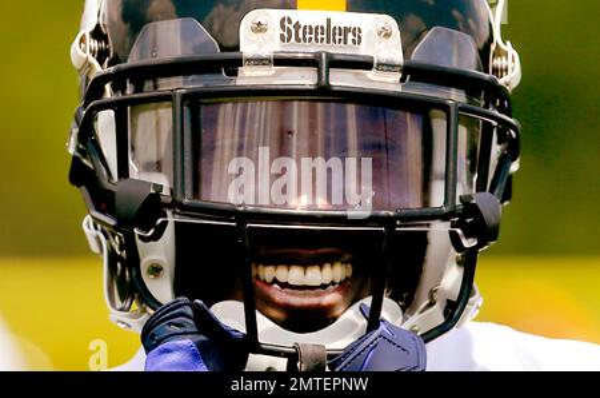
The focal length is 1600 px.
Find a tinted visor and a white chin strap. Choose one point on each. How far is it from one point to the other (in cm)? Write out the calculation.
Tinted visor: pixel (303, 152), depth ≈ 90.9 cm
White chin strap: pixel (290, 338), depth ≈ 92.7 cm
Gap across the image ≈ 10.7 cm
Depth gap = 92.7 − 90.9 = 1.8 cm
Straight-line distance = √(gap across the image² + depth gap²) = √(10.7² + 1.8²) = 10.9 cm
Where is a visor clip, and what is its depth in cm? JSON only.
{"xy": [140, 209], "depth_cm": 89.4}
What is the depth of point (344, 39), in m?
0.911
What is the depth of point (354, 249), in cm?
92.9
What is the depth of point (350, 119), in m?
0.909
